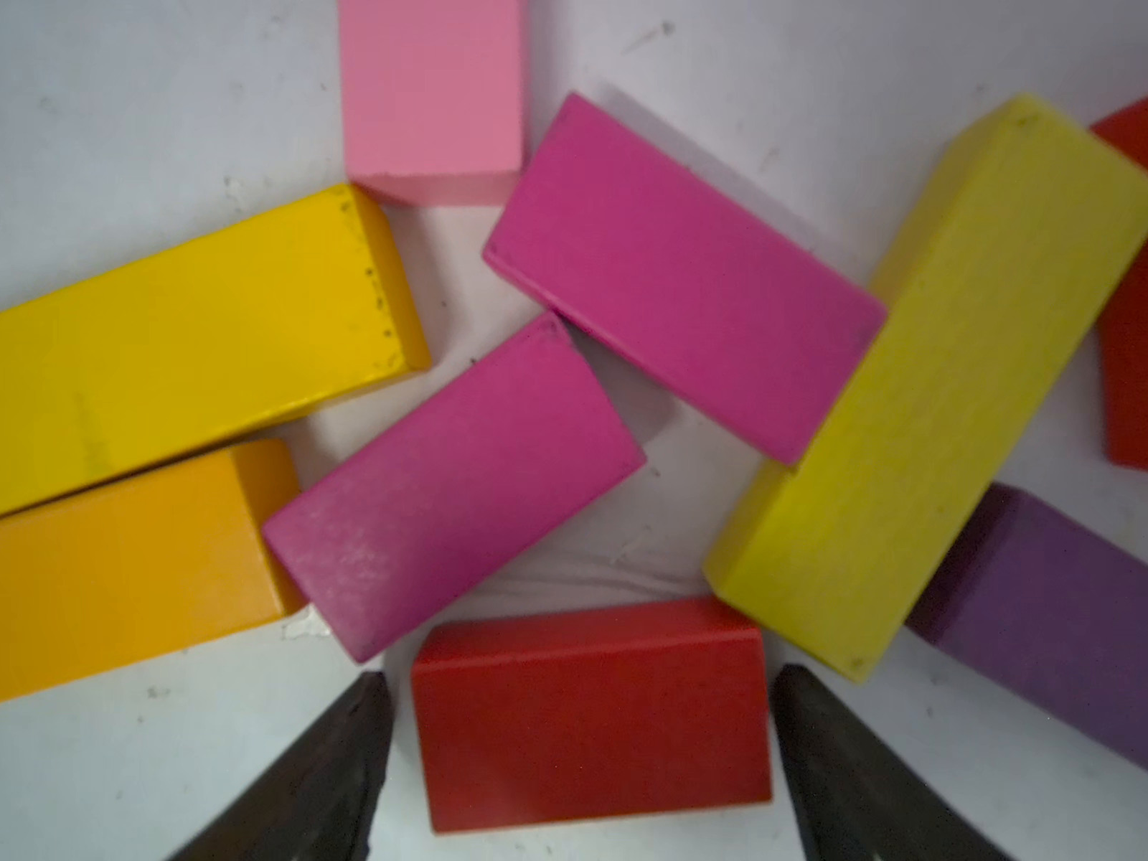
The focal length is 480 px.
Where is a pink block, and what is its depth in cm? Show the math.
Location: (433, 97)
Endpoints: (341, 103), (526, 103)
Size in the image = 526 - 341 = 185 px
True size: about 3.0 cm
Distance from the camera = focal length * true size / size in the image = 480 * 3.0 / 185 = 7.8 cm
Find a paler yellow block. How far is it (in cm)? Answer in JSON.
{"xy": [938, 388], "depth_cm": 8.0}
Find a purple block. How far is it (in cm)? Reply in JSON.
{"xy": [1104, 642], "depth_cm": 8.3}
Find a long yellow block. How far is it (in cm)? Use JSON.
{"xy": [142, 350], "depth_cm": 8.1}
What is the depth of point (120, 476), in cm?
8.5
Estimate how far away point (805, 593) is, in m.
0.084
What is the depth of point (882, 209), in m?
0.090
